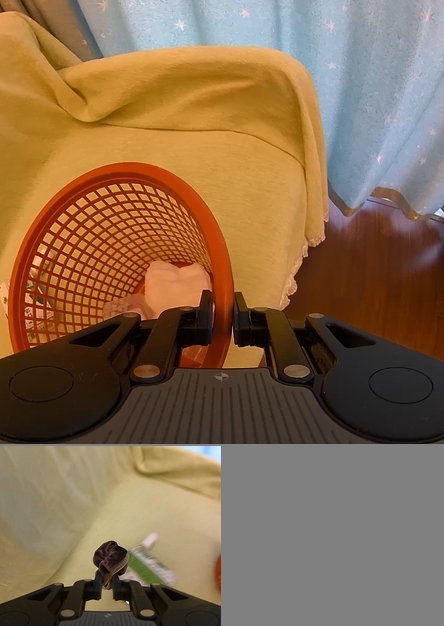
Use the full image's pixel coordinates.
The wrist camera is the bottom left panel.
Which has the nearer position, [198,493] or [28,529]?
[28,529]

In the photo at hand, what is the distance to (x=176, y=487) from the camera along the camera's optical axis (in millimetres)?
497

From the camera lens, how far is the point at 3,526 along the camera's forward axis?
0.149 m

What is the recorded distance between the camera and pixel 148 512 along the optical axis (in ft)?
1.357

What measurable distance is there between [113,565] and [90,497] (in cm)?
25.5

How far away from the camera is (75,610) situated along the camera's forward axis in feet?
0.200

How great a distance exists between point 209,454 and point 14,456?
0.707 m

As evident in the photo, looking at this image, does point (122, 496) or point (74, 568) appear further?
point (122, 496)

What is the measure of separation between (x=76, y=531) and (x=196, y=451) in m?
0.629

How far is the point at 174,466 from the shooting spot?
1.487ft

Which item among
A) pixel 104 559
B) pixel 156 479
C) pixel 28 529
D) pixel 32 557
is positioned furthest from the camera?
pixel 156 479

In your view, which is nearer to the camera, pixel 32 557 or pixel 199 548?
pixel 32 557

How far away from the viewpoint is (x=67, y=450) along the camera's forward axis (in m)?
0.217

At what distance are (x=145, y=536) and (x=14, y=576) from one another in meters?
0.317

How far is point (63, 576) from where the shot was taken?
0.305 meters

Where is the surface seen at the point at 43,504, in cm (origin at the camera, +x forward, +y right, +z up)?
(21.2, -11.5, 5.5)

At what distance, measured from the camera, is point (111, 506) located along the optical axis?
1.437ft

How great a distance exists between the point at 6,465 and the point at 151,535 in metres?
0.328

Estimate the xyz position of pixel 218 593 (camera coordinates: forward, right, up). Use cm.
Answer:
(23.8, 27.2, -13.8)

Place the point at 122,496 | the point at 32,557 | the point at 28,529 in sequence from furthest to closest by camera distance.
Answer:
the point at 122,496 → the point at 32,557 → the point at 28,529

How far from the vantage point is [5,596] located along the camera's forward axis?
169 millimetres

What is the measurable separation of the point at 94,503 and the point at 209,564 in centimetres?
36.1

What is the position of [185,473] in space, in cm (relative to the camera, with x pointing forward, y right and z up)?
(45.2, 30.3, 25.5)
